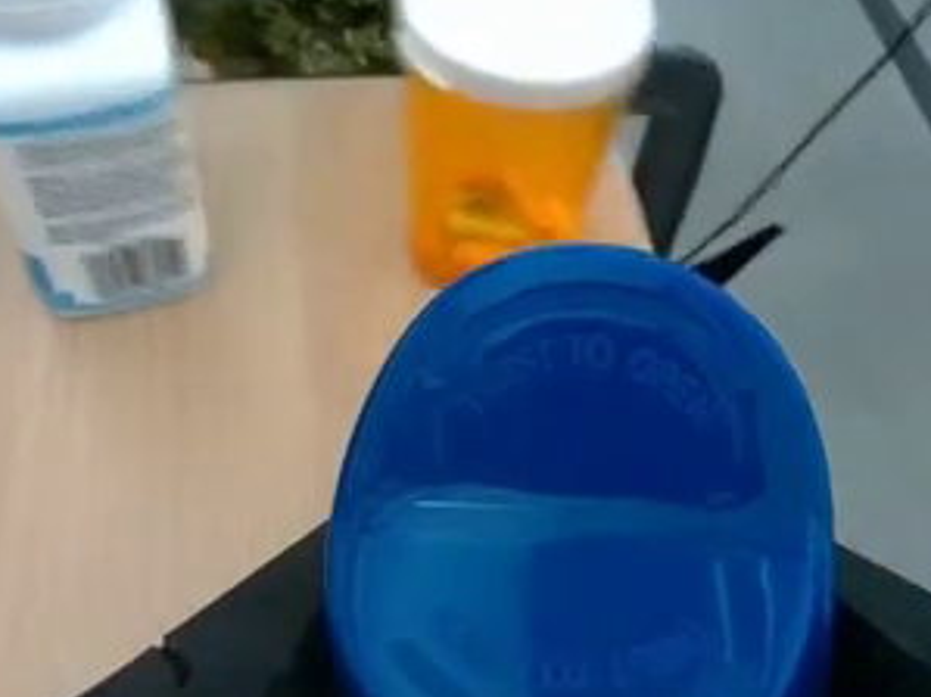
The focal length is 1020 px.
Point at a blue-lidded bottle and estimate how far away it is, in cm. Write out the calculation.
Location: (580, 533)
Edge pixels: (328, 589), (832, 589)
Size in pixels = 832 - 328 = 504 px
Actual size ≈ 3.9 cm
Distance = focal length × actual size / size in pixels = 1020 × 3.9 / 504 = 7.9 cm
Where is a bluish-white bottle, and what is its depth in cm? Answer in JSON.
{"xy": [57, 94], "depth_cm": 16.6}
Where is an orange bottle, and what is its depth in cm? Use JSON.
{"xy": [518, 104], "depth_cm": 17.5}
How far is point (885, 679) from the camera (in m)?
0.077
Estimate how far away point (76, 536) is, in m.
0.189
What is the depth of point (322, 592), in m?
0.085
